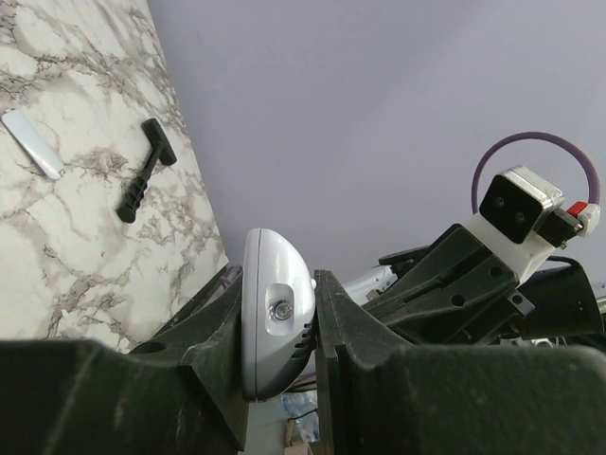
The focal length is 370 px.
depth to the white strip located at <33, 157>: 306 mm
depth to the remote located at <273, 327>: 92 mm
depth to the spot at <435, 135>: 766 mm
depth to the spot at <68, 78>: 393 mm
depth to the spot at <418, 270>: 253 mm
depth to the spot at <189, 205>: 654 mm
